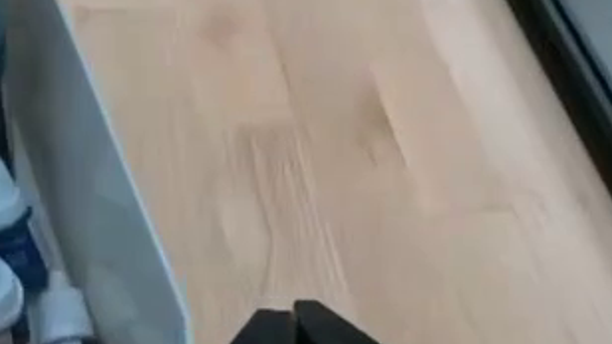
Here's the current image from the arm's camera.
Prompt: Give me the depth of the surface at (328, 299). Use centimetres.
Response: 24.7

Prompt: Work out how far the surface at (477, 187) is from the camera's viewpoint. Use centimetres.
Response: 31.0

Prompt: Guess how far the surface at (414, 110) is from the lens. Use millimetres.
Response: 324

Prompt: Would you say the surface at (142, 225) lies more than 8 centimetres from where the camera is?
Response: Yes

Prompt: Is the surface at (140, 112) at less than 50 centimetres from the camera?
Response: Yes

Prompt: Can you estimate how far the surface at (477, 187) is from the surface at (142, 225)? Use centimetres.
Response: 19.6

